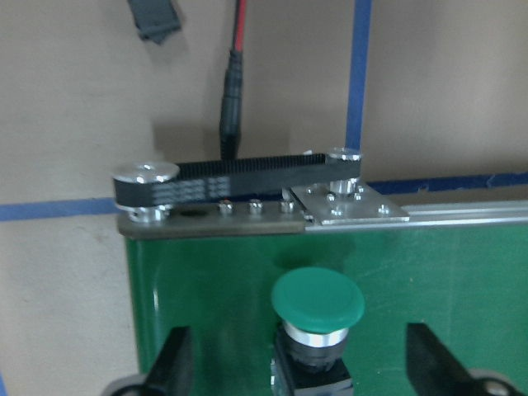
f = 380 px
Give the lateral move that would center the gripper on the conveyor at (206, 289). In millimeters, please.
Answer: It's 40 mm left.
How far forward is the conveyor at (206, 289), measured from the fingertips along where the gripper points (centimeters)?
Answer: Around 1.6 cm forward.
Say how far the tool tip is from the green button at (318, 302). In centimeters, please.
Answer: Close to 1.7 cm.
